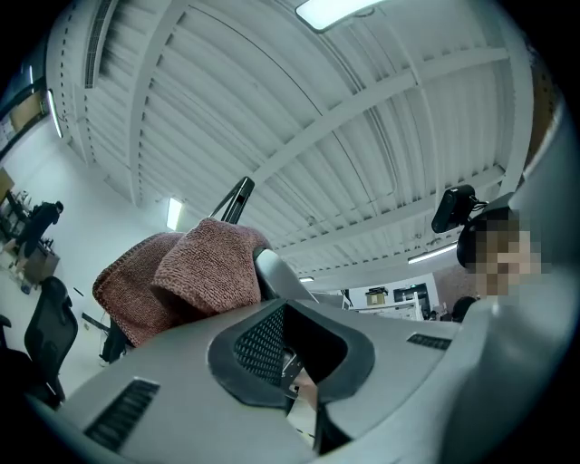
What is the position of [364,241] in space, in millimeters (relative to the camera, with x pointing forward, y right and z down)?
(2310, 1424, 238)

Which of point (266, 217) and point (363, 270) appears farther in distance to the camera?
point (363, 270)

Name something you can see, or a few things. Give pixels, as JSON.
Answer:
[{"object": "cloth", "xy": [181, 276]}, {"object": "frame bar", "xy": [236, 198]}]

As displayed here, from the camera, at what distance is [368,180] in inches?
52.77

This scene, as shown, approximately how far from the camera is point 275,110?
92.9 cm

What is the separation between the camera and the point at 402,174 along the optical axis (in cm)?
116.7

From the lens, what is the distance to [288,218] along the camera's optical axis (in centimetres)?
210.2

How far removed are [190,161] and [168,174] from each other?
2.045ft

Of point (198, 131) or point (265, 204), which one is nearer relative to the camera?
point (198, 131)

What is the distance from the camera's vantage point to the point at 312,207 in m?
1.82

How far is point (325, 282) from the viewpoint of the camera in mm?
3905

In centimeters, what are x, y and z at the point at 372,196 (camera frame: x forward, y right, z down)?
(149.0, 104.7, -39.7)

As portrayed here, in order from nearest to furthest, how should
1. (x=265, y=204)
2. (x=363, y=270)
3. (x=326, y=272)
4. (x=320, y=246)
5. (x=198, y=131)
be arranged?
1. (x=198, y=131)
2. (x=265, y=204)
3. (x=320, y=246)
4. (x=363, y=270)
5. (x=326, y=272)

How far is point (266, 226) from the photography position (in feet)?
7.70

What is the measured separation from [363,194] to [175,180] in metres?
2.68

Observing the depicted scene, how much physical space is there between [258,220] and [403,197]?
84.33 inches

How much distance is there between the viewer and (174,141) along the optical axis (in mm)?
1188

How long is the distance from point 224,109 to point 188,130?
1.668 ft
